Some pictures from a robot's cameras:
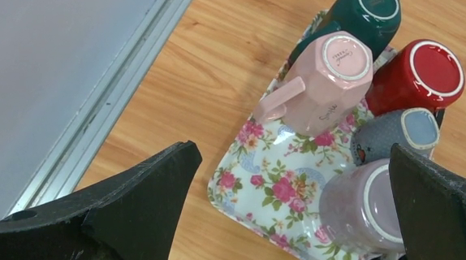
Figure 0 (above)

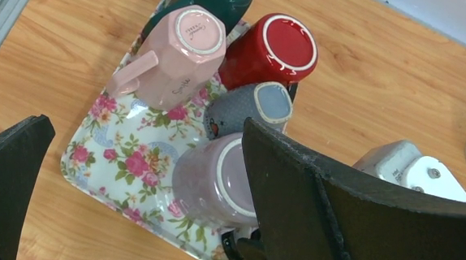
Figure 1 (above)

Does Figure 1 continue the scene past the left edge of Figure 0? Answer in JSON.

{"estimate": "no"}

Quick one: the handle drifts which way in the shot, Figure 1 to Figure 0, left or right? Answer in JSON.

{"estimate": "right"}

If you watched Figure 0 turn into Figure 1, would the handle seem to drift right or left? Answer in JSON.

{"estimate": "left"}

